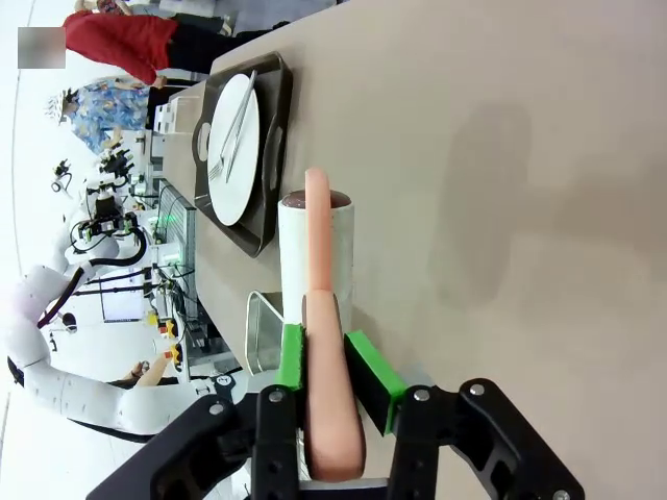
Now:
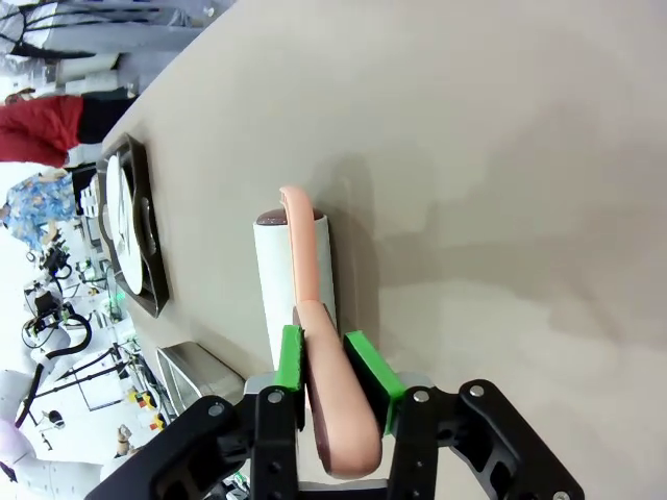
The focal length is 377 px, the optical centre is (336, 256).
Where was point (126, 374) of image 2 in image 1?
[152, 296]
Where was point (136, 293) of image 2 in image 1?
[225, 224]
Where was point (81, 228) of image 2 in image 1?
[143, 142]
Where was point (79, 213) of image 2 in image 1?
[148, 127]
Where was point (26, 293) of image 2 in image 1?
[88, 192]
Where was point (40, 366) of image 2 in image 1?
[80, 270]
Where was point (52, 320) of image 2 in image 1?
[110, 227]
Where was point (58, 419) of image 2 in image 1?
[72, 323]
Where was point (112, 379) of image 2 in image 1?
[136, 297]
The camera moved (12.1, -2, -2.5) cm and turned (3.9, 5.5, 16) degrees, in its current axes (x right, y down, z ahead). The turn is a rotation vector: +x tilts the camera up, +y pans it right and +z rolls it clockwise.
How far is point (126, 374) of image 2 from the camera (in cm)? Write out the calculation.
Match in image 1: (152, 296)
Lens distortion: too large to triangulate
Depth by eye ≈ 258.6 cm
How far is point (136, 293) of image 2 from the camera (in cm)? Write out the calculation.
Match in image 1: (225, 224)
Lens distortion: too large to triangulate
Depth by eye ≈ 63.6 cm
